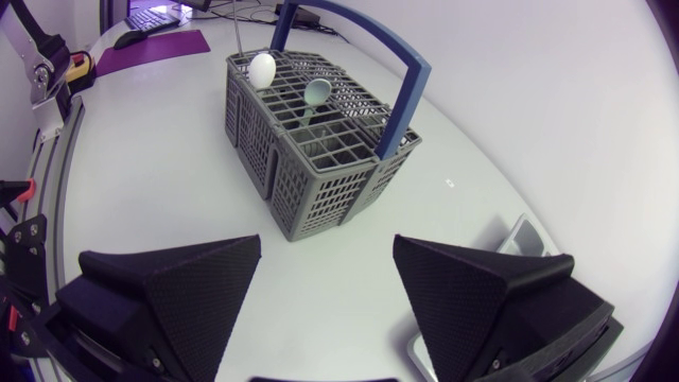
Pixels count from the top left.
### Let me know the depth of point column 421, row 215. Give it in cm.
34.5 cm

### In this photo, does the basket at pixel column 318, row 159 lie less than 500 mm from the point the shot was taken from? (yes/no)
Yes

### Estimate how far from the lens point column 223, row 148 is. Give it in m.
0.319 m

